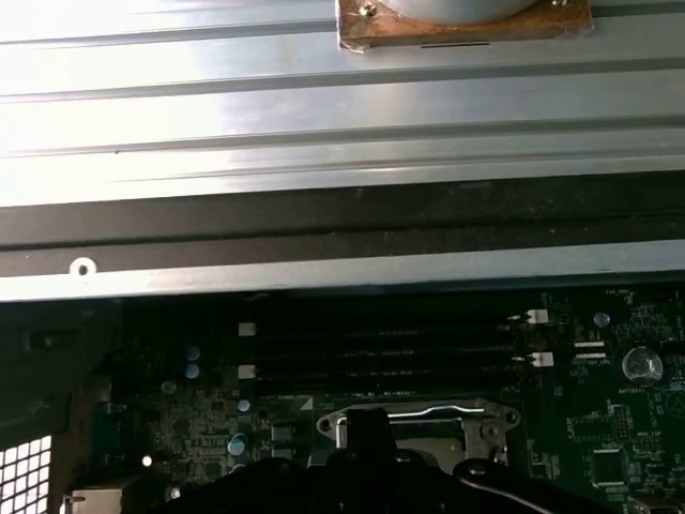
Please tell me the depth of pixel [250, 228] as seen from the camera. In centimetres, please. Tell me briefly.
Pixel [250, 228] sits 7.9 centimetres from the camera.
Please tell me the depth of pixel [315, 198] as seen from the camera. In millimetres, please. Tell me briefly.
In camera coordinates, pixel [315, 198] has a depth of 79 millimetres.
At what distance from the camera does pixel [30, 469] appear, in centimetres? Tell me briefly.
In camera coordinates, pixel [30, 469] has a depth of 17.1 centimetres.
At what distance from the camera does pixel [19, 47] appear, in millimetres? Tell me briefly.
Pixel [19, 47] is at a depth of 285 millimetres.
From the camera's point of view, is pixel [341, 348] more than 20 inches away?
no
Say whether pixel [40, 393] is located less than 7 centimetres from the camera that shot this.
no
